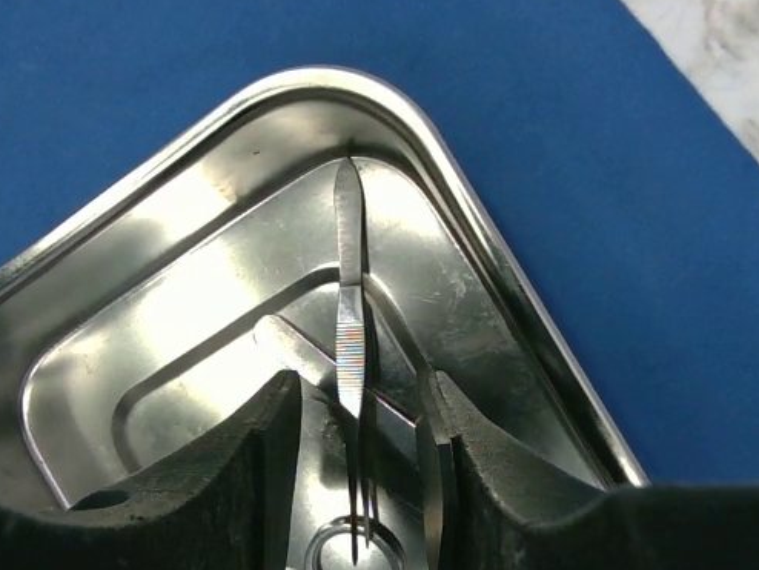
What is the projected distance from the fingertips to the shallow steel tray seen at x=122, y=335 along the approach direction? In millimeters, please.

Roughly 25 mm.

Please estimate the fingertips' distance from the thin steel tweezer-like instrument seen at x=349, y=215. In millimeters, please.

Roughly 44 mm.

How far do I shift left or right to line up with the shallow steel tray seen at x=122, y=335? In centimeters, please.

Left: 6.9 cm.

